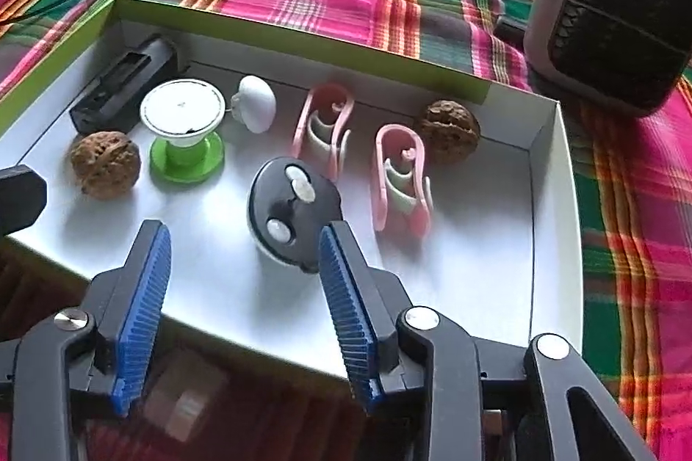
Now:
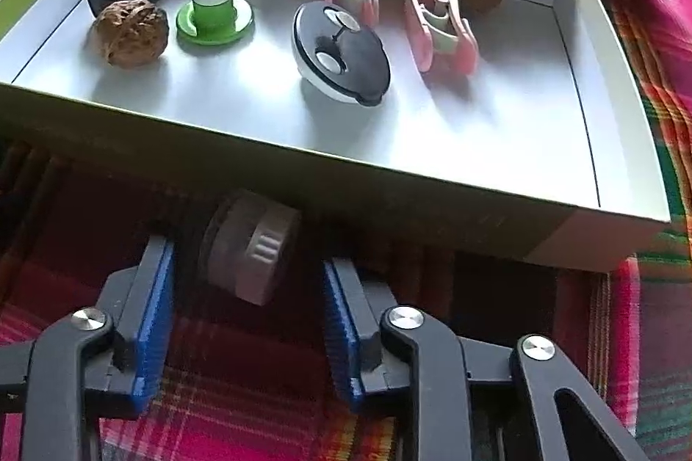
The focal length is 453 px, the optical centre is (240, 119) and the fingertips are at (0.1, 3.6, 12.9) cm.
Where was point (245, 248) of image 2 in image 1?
[174, 406]
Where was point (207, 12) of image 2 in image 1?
[178, 151]
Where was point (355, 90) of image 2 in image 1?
[299, 260]
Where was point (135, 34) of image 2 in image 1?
[106, 174]
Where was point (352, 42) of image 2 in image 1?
[306, 208]
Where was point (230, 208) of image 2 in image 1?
[166, 368]
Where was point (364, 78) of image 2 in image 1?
[310, 248]
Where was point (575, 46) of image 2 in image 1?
[540, 203]
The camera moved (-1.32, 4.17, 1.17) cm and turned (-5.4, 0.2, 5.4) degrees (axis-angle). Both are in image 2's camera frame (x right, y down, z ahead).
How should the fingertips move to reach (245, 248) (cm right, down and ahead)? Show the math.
Same point in image 1: (174, 406)
Lens distortion: too large to triangulate
Depth by eye ≈ 10.4 cm
Right of the camera = (x - centre x) · depth / focal length = (245 - 240) · 10.4 / 453 = 0.1 cm
Down from the camera = (y - centre y) · depth / focal length = (248 - 119) · 10.4 / 453 = 3.0 cm
From the fingertips = (right, down, depth) - fingertips = (0.1, 3.0, 10.4) - (0.1, 3.6, 12.9) = (0.0, -0.6, -2.5) cm
Is that point where the fingertips would close? maybe
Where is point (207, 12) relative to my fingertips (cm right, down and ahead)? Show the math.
Same point in image 1: (178, 151)
Lens distortion: small
Corrected for the turn = (178, 151) rotated by (5.4, -0.2, -5.4) degrees = (178, 114)
Shift in y = 114 - 12 = 102 px
Pixels from centre = 114 - 119 = -5 px
Depth = (focal length · move down - pixels from centre · move ahead) / shift = (453 · 4.17 - (-5) · 1.17) / 102 = (1889.01 - (-5.85)) / 102 = 1894.86 / 102 = 18.6 cm
Right of the camera = (x - centre x) · depth / focal length = (207 - 240) · 18.6 / 453 = -1.4 cm
Down from the camera = (y - centre y) · depth / focal length = (12 - 119) · 18.6 / 453 = -4.4 cm
From the fingertips = (right, down, depth) - fingertips = (-1.4, -4.4, 18.6) - (0.1, 3.6, 12.9) = (-1.5, -8.0, 5.7) cm
Is that point where the fingertips would close? no
